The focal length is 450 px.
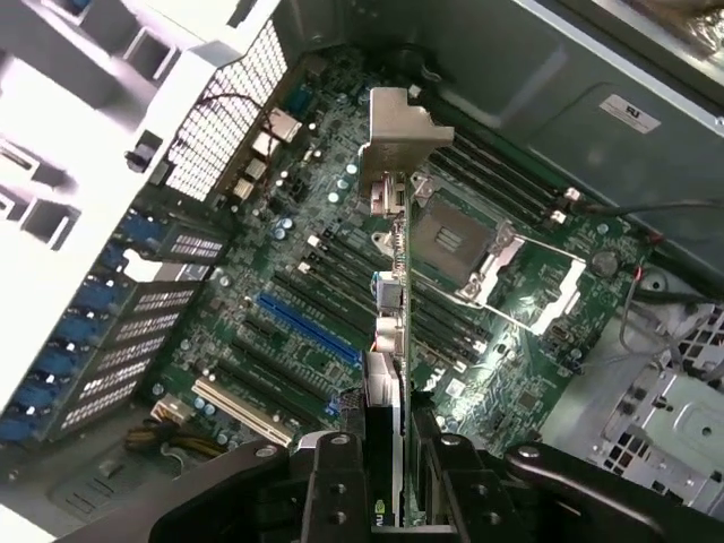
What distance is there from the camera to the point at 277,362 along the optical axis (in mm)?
345

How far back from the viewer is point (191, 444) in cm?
32.5

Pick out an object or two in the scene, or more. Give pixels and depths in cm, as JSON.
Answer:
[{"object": "cpu socket", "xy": [453, 238], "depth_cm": 34.5}]

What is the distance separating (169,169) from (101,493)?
0.181 metres

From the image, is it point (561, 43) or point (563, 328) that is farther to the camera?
point (563, 328)

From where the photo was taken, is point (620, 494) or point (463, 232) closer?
point (620, 494)

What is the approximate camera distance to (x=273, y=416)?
13.53 inches

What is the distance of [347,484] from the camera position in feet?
0.278

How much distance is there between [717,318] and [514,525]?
361mm

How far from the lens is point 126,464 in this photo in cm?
27.5

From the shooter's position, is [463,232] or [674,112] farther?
[463,232]

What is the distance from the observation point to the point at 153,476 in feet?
0.914

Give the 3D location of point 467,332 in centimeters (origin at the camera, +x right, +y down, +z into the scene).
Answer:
(8.2, 4.2, 34.4)

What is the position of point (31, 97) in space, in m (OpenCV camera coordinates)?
(-0.268, -0.146, 0.358)

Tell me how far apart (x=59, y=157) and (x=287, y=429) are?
0.286 metres

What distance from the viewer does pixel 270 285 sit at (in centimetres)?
34.5

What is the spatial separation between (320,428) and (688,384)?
0.247 meters

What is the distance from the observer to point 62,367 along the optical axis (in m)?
0.228
